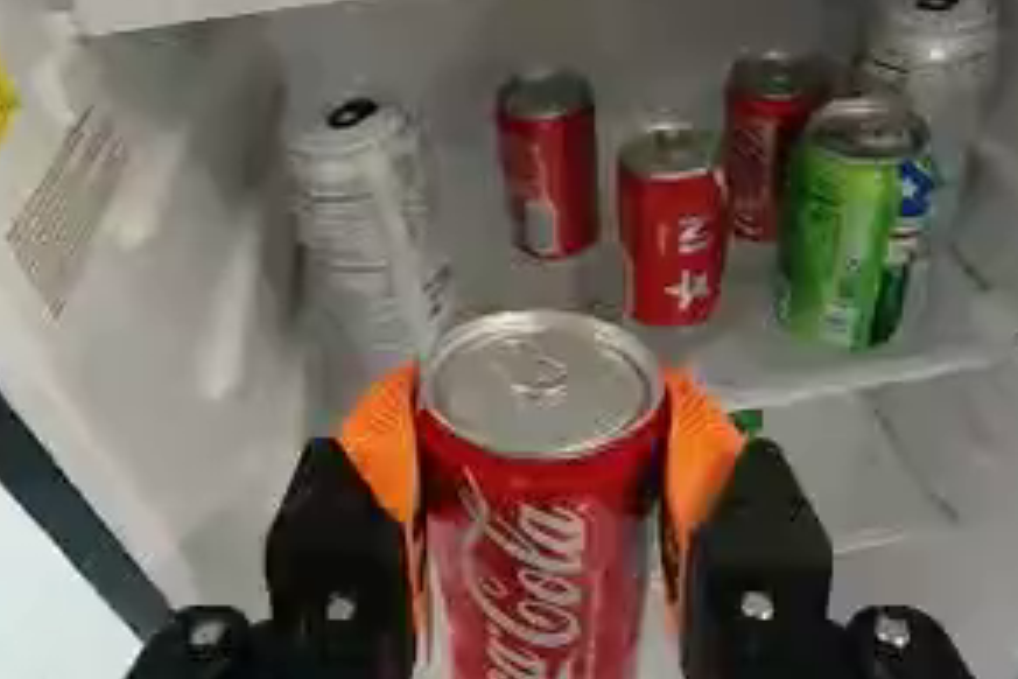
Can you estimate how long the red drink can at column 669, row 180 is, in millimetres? It measures roughly 106 millimetres.
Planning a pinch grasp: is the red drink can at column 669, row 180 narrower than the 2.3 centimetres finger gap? nope
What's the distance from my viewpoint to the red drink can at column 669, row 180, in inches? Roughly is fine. Depth: 16 inches.
